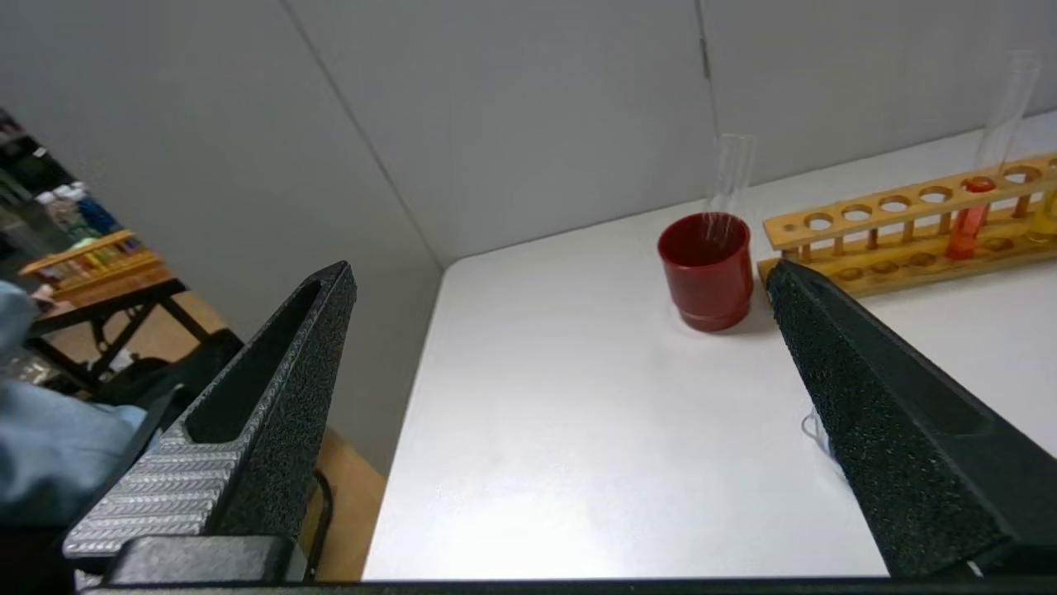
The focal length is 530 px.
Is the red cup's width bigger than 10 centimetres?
No.
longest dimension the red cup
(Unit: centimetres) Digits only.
11.3
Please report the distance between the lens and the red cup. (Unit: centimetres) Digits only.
52.3
